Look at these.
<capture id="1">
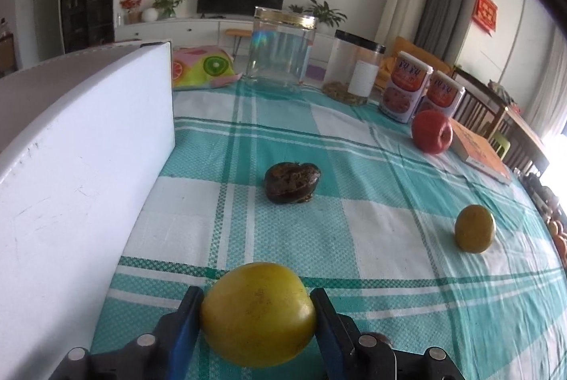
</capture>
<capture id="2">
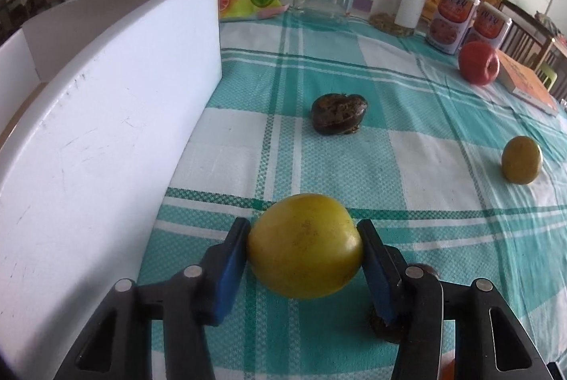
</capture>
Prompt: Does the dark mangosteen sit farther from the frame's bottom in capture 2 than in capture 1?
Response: yes

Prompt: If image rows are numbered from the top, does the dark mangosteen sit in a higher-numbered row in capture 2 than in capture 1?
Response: no

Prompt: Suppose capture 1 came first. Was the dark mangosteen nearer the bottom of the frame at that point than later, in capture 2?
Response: yes

